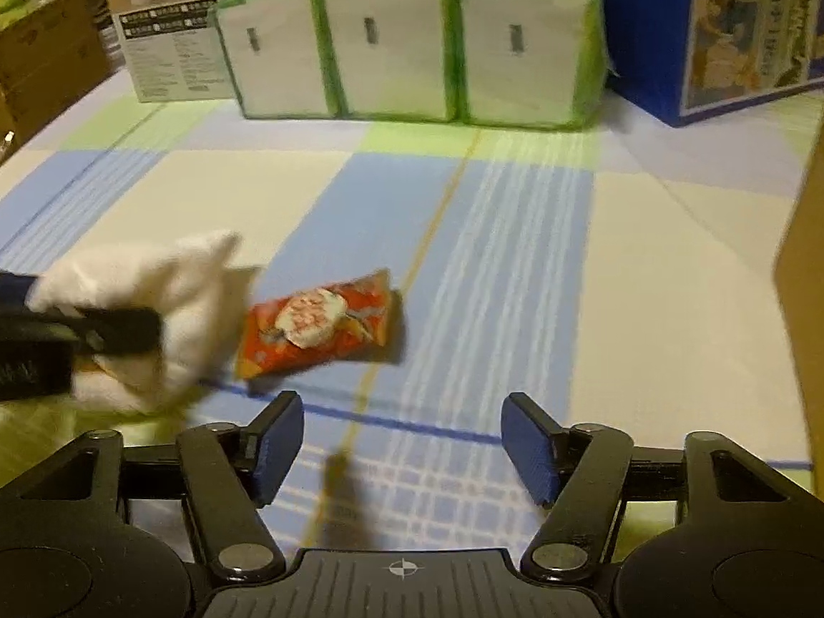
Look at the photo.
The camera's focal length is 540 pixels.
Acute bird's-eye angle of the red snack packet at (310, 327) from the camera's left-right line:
12 degrees
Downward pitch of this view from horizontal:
48 degrees
